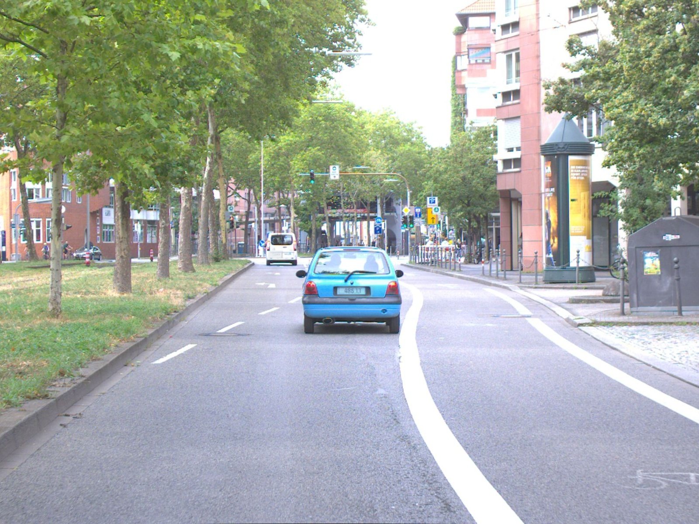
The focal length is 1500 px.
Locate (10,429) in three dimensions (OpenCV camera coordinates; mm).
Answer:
(-2433, 1197, 10702)

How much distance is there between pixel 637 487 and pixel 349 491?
5.89ft

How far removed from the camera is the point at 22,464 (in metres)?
9.98

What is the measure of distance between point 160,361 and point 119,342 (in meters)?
0.56

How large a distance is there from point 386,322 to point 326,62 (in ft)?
146

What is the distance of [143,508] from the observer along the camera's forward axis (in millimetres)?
8434

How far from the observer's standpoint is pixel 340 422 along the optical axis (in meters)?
12.4

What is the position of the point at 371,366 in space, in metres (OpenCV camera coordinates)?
(0.26, 1.24, 17.91)

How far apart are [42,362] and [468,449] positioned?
19.7 feet

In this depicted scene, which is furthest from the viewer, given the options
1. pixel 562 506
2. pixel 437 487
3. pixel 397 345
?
pixel 397 345

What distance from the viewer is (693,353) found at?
1960 cm

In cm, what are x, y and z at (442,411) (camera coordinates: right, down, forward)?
(82, 131, 1324)

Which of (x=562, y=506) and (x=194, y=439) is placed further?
(x=194, y=439)

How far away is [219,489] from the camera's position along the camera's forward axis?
9.11m

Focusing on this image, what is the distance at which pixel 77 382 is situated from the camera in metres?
14.1

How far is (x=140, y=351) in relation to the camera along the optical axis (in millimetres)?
18211

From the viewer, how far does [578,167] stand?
153 ft

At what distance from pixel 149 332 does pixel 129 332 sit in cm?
95

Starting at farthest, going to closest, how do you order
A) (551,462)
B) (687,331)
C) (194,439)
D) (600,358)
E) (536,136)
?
(536,136)
(687,331)
(600,358)
(194,439)
(551,462)

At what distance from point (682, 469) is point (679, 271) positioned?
58.4ft

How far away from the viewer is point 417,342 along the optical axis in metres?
22.0

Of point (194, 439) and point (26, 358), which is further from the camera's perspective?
point (26, 358)

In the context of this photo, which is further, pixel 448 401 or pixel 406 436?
pixel 448 401
